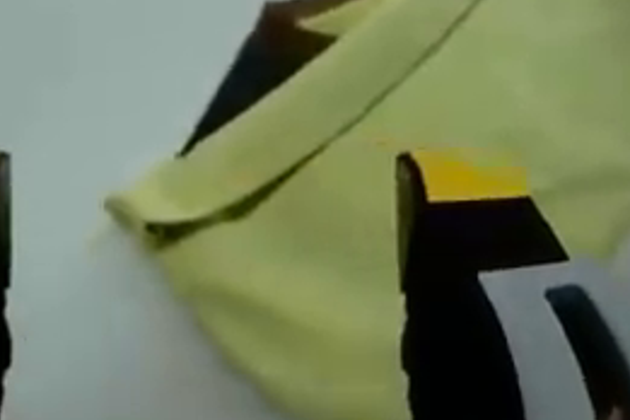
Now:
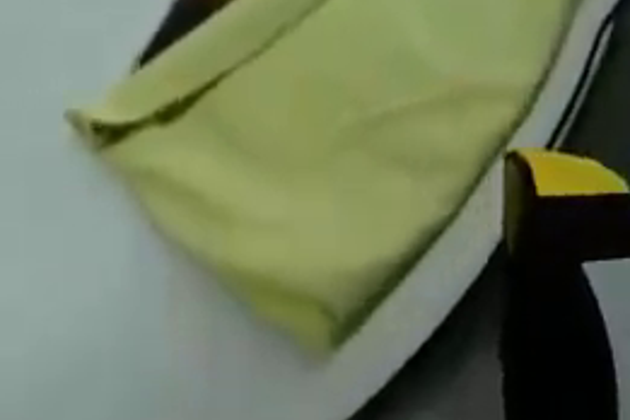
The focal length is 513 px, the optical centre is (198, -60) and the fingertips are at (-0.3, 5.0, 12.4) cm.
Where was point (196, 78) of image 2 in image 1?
[277, 162]
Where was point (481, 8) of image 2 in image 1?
[593, 71]
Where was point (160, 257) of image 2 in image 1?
[226, 393]
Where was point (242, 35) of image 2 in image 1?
[336, 100]
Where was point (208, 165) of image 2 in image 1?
[288, 273]
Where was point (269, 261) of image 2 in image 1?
[358, 396]
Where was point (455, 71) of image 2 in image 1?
[573, 148]
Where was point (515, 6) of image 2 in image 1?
out of view
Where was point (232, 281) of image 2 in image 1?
out of view
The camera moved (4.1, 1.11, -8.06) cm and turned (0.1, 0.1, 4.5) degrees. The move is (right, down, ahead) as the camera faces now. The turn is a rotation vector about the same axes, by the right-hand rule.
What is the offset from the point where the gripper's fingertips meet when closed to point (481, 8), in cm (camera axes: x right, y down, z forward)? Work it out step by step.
Match in image 1: (593, 71)
Lens distortion: too large to triangulate
Depth by eye ≈ 29.1 cm
Right of the camera ≈ 18.1 cm
Down from the camera ≈ 4.3 cm
Offset = (right, down, depth) - fingertips = (18.1, 4.3, 29.1) - (-0.3, 5.0, 12.4) = (18.4, -0.7, 16.7) cm
Between the fingers? no
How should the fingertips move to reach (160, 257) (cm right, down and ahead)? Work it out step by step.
Match in image 1: (226, 393)
Lens distortion: too large to triangulate
Depth by eye ≈ 21.5 cm
Right of the camera ≈ -1.9 cm
Down from the camera ≈ 15.4 cm
Offset = (right, down, depth) - fingertips = (-1.9, 15.4, 21.5) - (-0.3, 5.0, 12.4) = (-1.6, 10.4, 9.1) cm
Between the fingers? no
